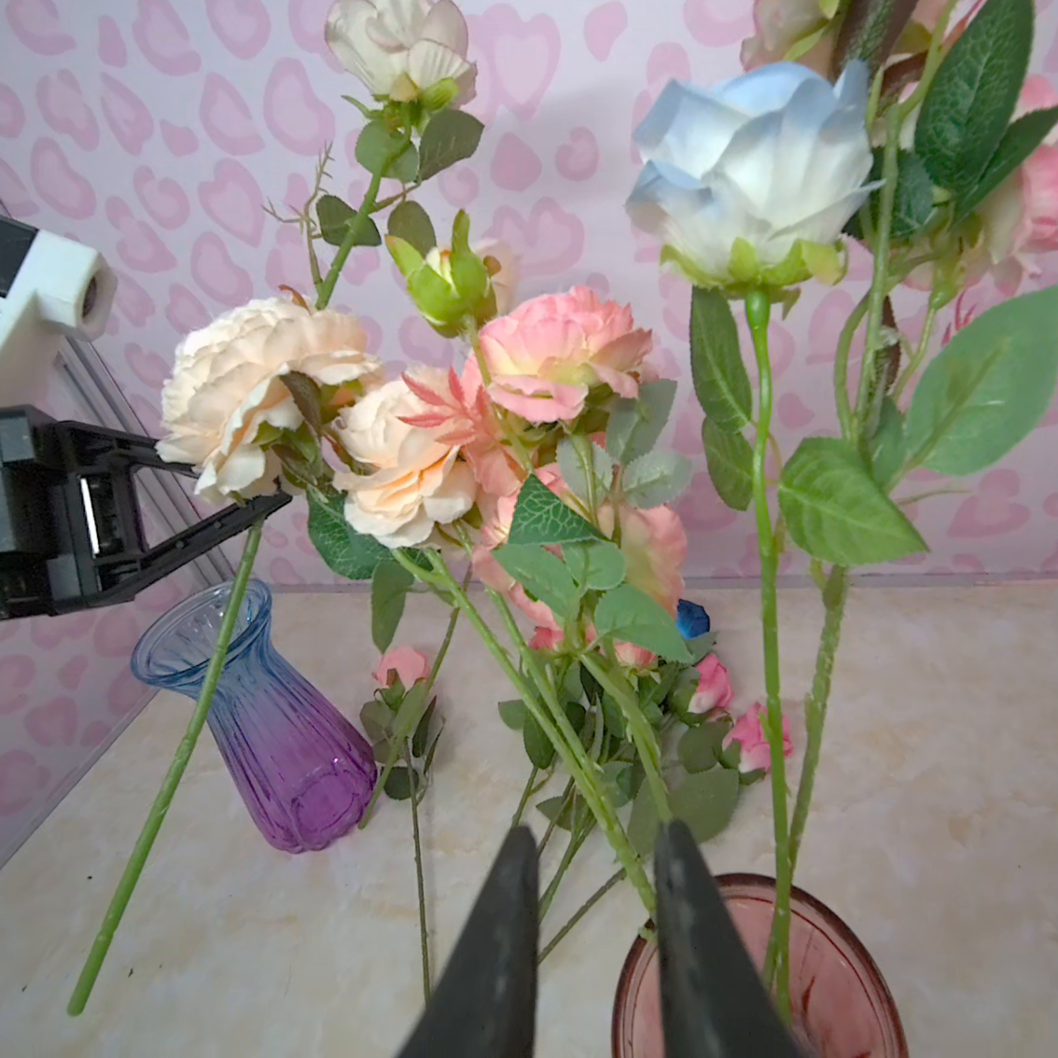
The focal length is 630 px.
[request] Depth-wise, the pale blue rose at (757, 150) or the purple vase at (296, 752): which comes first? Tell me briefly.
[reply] Going with the pale blue rose.
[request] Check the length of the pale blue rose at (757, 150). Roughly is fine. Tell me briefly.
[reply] Around 66 millimeters, longest side.
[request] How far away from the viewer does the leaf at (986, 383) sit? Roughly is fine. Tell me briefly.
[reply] Its depth is about 175 millimeters.
